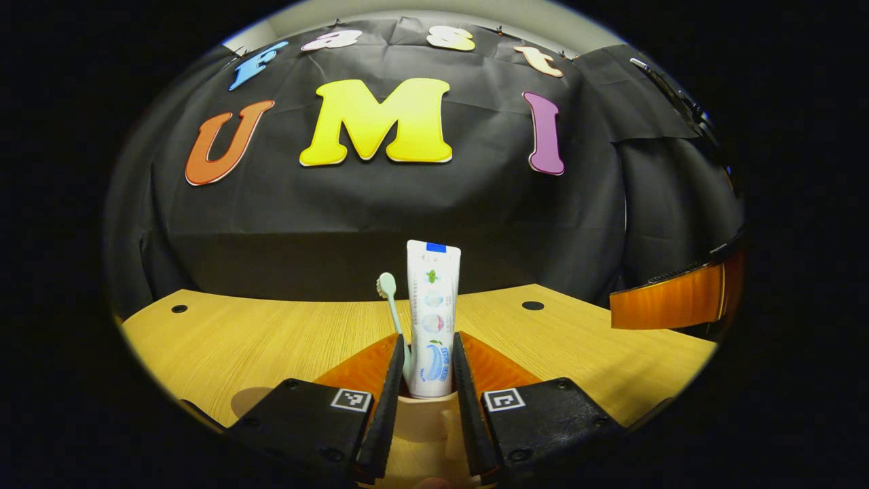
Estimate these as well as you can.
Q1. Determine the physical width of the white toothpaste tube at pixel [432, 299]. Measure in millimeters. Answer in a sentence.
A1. The breadth of the white toothpaste tube at pixel [432, 299] is about 26 millimeters.

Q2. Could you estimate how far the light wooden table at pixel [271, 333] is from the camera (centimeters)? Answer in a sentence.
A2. The light wooden table at pixel [271, 333] is at a depth of 25.0 centimeters.

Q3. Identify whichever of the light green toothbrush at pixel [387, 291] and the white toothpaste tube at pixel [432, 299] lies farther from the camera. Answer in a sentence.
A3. As for the light green toothbrush at pixel [387, 291] and the white toothpaste tube at pixel [432, 299], the farther away is the light green toothbrush.

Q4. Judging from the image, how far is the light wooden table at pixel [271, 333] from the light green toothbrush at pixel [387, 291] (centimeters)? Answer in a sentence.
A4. The 3D distance between the light wooden table at pixel [271, 333] and the light green toothbrush at pixel [387, 291] comes to 24.9 centimeters.

